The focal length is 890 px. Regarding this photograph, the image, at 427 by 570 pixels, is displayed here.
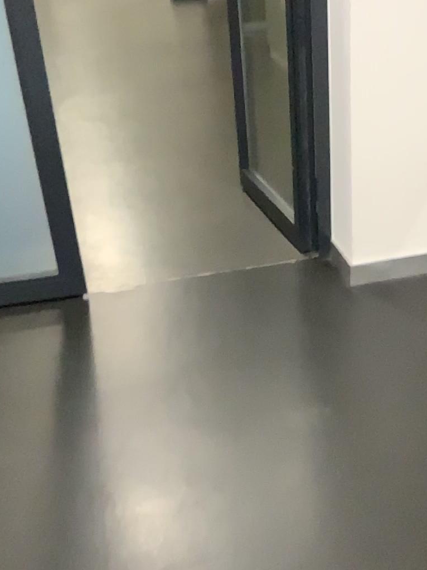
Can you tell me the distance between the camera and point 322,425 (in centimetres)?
241

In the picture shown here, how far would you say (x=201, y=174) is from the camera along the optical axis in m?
4.49

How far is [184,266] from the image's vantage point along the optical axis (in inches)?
138

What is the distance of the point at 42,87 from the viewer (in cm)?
313

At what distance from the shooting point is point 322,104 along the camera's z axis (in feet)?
10.4

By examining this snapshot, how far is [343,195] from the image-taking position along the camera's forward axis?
320 cm

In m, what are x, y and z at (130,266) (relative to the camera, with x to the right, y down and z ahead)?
(-0.32, -0.07, 3.52)

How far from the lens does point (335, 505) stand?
6.92 feet

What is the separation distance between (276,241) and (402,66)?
963 mm

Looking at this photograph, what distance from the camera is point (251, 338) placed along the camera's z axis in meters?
2.90

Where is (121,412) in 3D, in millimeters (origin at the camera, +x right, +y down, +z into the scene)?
(-263, 368, 2562)

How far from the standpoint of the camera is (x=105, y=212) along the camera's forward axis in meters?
4.04

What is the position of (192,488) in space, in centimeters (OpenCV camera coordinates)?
(-5, 51, 222)
